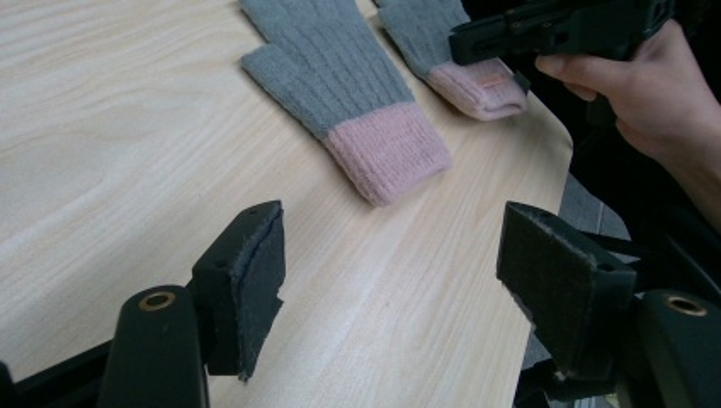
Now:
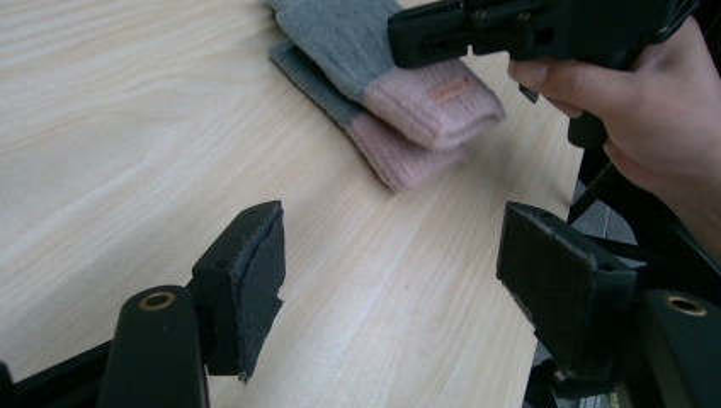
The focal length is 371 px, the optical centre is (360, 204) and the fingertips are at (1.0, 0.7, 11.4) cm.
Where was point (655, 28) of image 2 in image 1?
[641, 29]
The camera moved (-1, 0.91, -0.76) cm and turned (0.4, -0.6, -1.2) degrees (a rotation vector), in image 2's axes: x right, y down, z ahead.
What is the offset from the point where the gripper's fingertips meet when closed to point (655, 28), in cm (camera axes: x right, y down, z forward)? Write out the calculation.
Same point in image 1: (641, 29)
Lens distortion: small
Without the rotation = (641, 29) rotated by (-0.4, 0.6, 1.2) degrees = (650, 37)
Shift in y = 37 − 28 = 9 px, too small to triangulate
Depth ≈ 15.9 cm
Right of the camera ≈ 12.8 cm
Down from the camera ≈ -7.6 cm
Offset = (right, down, depth) − fingertips = (12.8, -7.6, 15.9) − (1.0, 0.7, 11.4) = (11.8, -8.3, 4.5) cm
Would closing now pinch that exact spot? no
